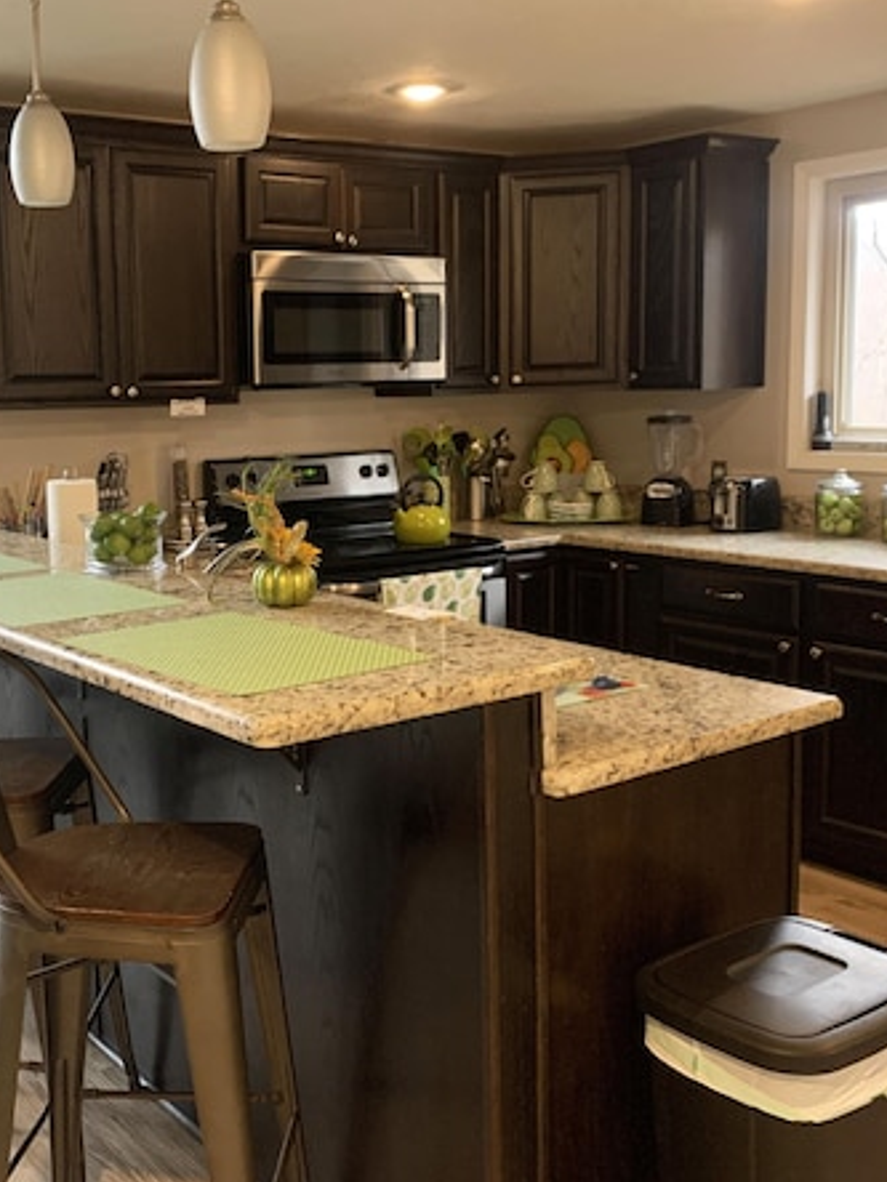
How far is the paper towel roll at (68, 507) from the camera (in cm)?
317.2
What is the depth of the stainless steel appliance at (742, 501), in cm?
428.5
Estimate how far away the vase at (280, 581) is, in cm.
219.5
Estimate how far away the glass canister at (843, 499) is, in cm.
412.9
